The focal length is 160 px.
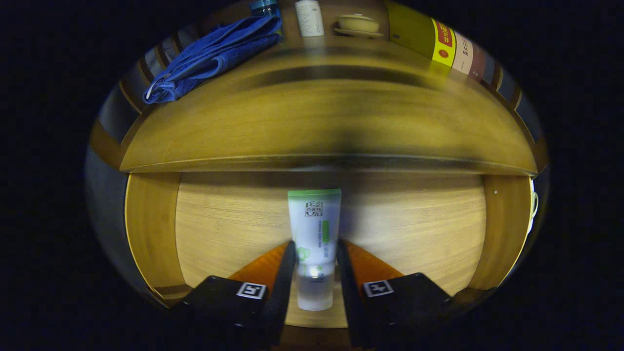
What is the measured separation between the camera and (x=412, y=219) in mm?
133

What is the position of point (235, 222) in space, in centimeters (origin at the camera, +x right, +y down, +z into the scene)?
(-8.4, 4.8, 14.4)

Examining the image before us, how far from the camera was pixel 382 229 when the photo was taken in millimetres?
134

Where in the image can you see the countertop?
[317,122]

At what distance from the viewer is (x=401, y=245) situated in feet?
0.418

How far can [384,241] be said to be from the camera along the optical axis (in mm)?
131

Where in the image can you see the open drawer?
(220, 224)

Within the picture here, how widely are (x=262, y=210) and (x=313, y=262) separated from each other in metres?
0.073

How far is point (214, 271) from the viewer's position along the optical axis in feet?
0.442

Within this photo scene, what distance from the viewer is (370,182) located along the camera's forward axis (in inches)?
5.66

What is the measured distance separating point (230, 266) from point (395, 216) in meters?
0.185

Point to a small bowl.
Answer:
[358,24]

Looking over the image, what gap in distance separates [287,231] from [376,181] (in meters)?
0.098

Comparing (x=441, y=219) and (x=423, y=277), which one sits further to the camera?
(x=441, y=219)

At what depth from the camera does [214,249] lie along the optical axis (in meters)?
0.140

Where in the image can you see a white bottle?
[309, 18]

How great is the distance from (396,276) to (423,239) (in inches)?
3.35

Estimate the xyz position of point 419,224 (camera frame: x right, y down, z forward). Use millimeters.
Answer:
(103, 48, 131)

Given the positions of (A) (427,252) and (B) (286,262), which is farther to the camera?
(A) (427,252)

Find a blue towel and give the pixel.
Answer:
(214, 53)

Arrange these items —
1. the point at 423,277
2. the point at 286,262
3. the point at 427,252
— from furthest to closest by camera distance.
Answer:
1. the point at 427,252
2. the point at 286,262
3. the point at 423,277

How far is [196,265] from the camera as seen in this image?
13.8 centimetres
